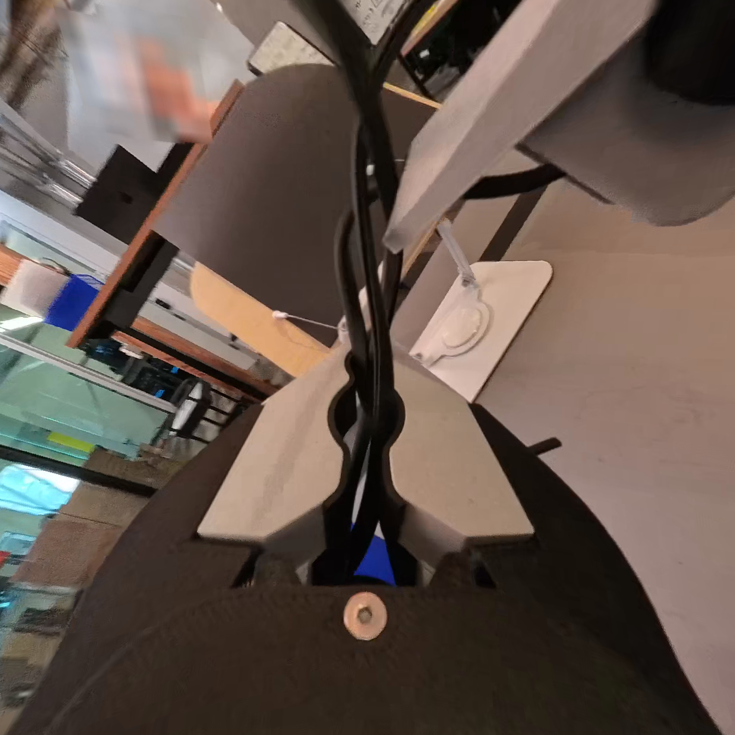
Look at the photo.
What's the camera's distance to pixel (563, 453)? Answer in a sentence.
Pixel (563, 453) has a depth from the camera of 31.0cm.

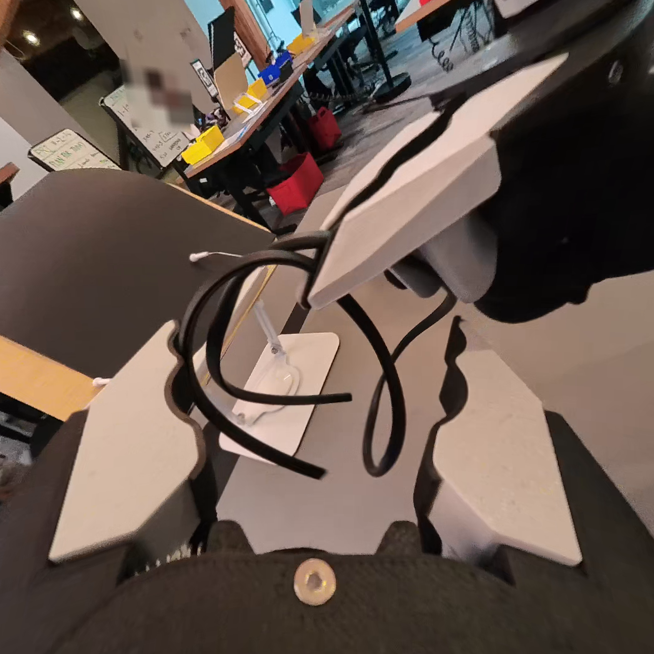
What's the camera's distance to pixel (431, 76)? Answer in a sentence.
Pixel (431, 76) has a depth from the camera of 327.9cm.

